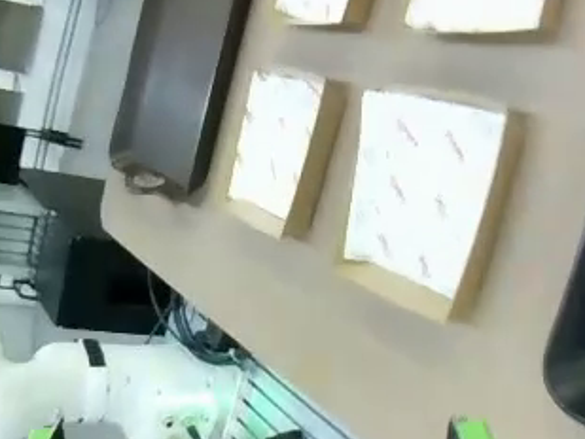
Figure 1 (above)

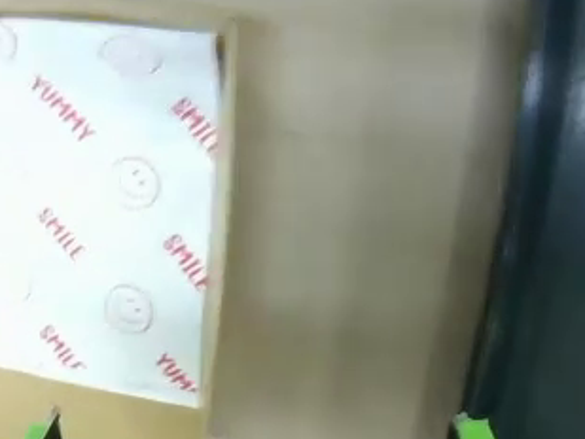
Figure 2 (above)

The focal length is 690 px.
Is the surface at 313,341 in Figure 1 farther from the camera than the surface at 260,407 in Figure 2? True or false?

True.

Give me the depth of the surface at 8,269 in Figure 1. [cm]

About 189.4 cm.

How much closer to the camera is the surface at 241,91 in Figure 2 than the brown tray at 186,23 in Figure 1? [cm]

66.3 cm.

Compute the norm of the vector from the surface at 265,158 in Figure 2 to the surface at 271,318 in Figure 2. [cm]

About 5.2 cm.

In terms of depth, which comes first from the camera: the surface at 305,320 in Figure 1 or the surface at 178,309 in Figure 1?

The surface at 305,320 in Figure 1.

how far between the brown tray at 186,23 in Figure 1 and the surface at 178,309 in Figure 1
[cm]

About 42.0 cm.

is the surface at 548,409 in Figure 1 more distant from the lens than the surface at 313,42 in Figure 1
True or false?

False.

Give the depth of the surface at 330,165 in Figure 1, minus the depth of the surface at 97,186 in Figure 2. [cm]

37.3 cm.

